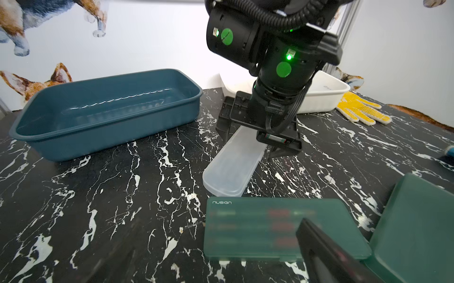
Question: Give the depth of the green case at 251,227 relative to the camera. Roughly is fine.
Answer: About 0.21 m.

Question: Which way, and how far, should the hand shift sideways to be centered on the green case at 251,227? Roughly is fine.
Answer: Around 0.04 m to the right.

Question: To aim the TCP right at the green case at 251,227, is that up or down in the image?
Answer: That's a move down.

